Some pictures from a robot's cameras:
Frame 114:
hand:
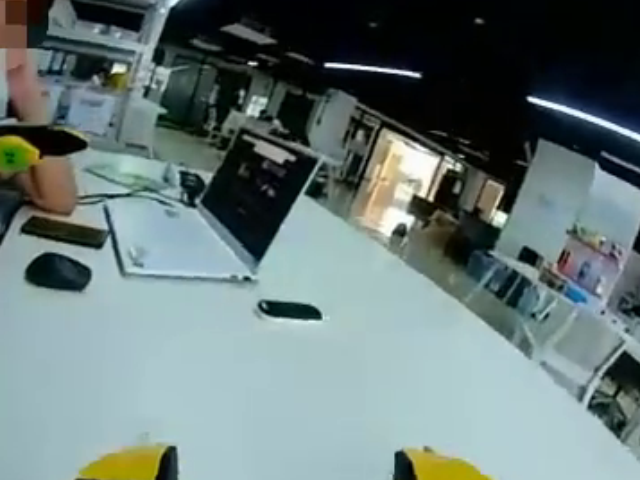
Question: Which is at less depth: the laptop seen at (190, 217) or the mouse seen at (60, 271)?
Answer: the mouse

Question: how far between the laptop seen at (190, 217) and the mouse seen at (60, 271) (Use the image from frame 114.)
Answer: 45.5 cm

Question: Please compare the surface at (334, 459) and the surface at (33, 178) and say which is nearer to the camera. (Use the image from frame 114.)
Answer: the surface at (334, 459)

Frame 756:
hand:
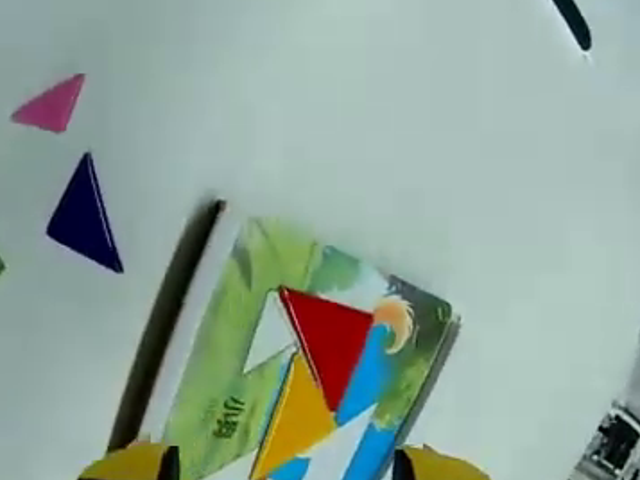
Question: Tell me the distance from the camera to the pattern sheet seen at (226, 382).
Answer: 16.7 cm

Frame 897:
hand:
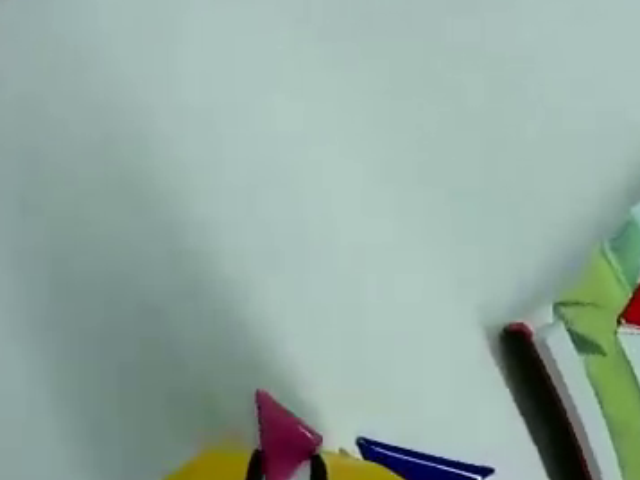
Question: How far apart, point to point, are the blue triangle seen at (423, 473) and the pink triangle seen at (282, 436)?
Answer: 5.4 cm

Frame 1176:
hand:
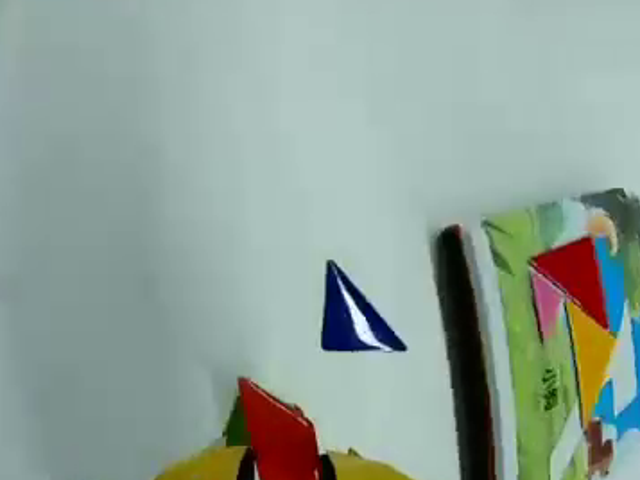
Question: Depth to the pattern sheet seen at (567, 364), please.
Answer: 17.2 cm

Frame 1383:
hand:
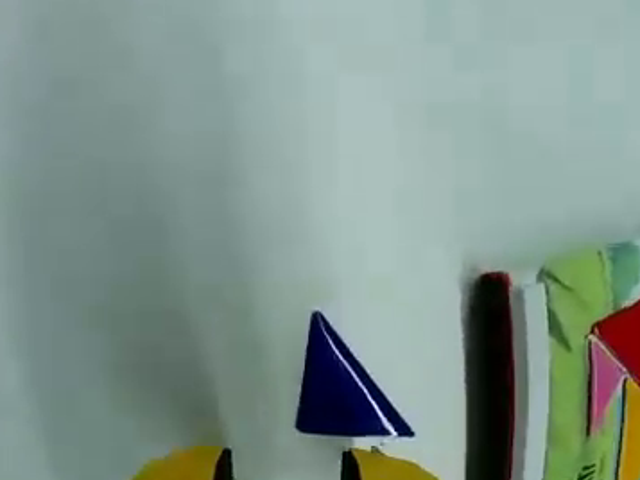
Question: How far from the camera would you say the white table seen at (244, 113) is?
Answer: 12.3 cm

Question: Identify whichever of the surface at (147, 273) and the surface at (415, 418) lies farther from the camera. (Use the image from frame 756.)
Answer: the surface at (415, 418)

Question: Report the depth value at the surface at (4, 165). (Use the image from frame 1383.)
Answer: 11.1 cm

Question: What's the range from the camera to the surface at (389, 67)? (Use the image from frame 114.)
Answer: 443.5 cm

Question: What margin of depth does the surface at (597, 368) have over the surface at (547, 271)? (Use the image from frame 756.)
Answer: 15.4 cm

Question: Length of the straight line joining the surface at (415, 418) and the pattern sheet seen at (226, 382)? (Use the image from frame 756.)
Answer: 13.8 cm

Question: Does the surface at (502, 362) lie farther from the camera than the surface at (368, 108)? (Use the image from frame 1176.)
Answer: no

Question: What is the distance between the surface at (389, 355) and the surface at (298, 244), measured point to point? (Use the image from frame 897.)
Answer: 5.0 cm

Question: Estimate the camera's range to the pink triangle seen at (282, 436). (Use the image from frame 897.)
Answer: 11.5 cm

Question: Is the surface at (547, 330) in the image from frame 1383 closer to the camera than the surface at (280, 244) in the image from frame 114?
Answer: yes

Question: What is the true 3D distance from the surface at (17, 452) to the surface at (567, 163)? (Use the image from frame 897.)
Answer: 27.8 cm

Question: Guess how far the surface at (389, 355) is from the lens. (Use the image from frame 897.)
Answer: 12.4 cm

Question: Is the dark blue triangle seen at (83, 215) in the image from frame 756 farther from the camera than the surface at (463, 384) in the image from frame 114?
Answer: no

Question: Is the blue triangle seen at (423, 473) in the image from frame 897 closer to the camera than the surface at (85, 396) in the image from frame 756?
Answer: yes

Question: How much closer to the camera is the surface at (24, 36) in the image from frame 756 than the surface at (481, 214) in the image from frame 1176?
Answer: 8.0 cm

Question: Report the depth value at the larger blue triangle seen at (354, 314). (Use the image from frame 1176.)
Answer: 17.6 cm

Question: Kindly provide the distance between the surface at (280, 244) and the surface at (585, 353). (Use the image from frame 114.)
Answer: 172.6 cm

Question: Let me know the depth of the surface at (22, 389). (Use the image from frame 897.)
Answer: 11.4 cm

